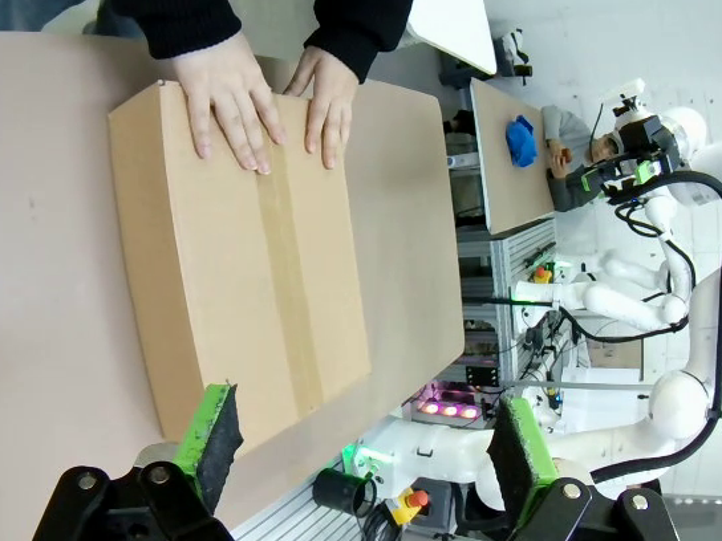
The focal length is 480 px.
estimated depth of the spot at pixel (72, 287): 399 mm
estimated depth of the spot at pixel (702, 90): 2352 mm
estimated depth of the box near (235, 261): 439 mm
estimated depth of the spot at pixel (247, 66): 423 mm
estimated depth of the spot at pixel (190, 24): 361 mm
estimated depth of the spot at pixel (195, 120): 397 mm
